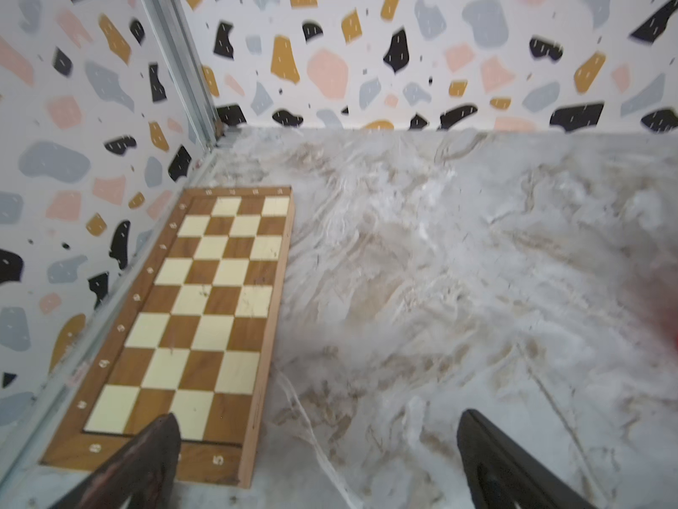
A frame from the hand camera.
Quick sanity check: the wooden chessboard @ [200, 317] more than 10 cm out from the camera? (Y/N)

Y.

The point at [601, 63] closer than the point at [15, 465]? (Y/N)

N.

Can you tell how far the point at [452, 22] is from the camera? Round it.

35 cm.

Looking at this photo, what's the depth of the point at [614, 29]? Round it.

35 cm.

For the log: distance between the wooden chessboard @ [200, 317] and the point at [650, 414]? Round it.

31 cm.

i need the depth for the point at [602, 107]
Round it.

40 cm.

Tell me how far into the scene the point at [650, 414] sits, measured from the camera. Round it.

19 cm.

